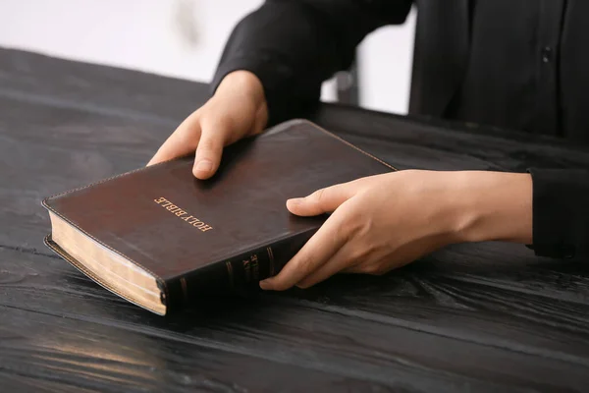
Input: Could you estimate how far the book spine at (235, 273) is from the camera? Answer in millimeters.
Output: 751 mm.
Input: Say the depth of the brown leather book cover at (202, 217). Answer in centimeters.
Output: 78 cm.
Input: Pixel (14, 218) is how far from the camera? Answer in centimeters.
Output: 86 cm.
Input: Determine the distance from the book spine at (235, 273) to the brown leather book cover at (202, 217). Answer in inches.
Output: 2 in.
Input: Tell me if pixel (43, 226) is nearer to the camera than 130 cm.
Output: Yes.
